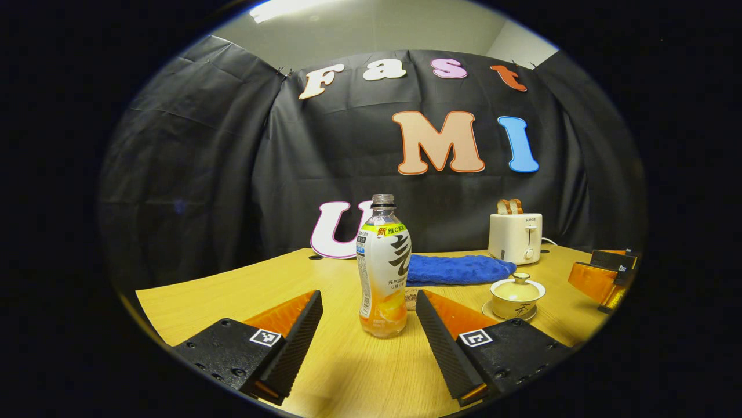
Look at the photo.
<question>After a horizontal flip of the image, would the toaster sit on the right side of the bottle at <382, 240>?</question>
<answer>No</answer>
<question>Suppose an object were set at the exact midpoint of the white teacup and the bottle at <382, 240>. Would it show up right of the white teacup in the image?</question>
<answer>No</answer>
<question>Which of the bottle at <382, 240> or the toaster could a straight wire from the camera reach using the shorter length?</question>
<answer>The bottle</answer>
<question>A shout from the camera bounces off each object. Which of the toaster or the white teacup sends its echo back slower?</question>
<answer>The toaster</answer>
